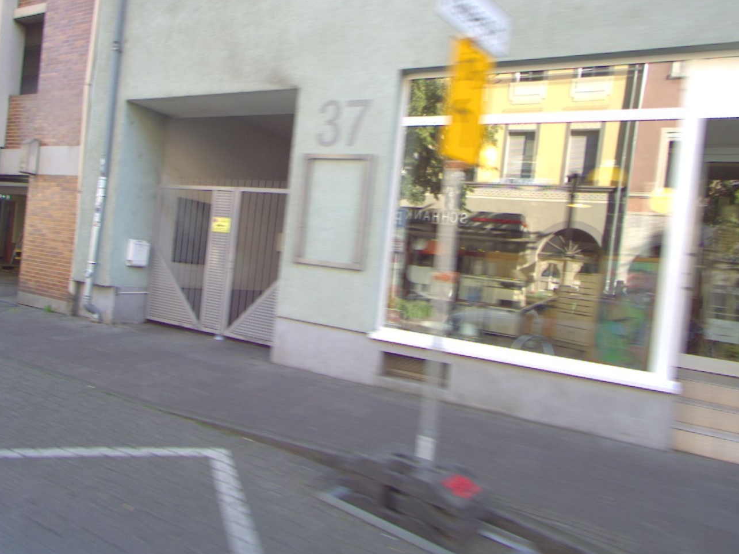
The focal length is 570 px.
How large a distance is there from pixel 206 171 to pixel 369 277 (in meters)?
4.85

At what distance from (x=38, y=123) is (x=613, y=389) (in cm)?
914

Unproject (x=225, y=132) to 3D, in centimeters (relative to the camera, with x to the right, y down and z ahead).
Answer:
(-264, -253, 1008)

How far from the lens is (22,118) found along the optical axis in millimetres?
9440

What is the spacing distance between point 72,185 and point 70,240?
85 cm

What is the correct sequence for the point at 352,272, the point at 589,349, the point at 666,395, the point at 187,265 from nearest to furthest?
the point at 666,395, the point at 352,272, the point at 589,349, the point at 187,265

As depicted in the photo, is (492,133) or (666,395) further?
(666,395)

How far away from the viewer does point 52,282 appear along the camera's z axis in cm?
865

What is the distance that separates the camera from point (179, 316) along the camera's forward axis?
829 centimetres

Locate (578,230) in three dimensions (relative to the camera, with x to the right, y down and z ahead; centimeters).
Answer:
(443, -97, 1287)

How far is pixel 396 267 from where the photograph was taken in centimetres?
654

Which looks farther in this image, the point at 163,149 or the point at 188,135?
the point at 188,135

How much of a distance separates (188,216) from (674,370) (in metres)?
6.34

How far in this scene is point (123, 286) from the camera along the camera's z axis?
8.16 m

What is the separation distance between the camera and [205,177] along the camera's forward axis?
9.68 m

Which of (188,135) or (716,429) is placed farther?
(188,135)

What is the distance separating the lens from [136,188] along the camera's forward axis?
817 centimetres

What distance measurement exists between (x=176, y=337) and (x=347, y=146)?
3606 mm

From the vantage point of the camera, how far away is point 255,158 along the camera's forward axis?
10.9 metres

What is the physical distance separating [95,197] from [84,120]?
3.87 feet

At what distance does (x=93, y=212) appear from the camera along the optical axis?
26.5 feet

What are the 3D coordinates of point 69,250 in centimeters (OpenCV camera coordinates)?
(-477, -41, 851)

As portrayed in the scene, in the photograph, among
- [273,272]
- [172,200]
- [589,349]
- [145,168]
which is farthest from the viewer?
[273,272]
